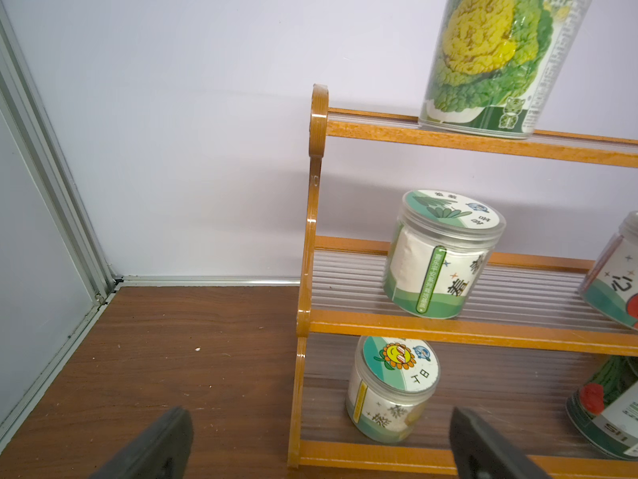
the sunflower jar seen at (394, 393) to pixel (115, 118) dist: 19 in.
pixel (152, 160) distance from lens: 17 in.
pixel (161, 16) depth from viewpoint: 14 in.
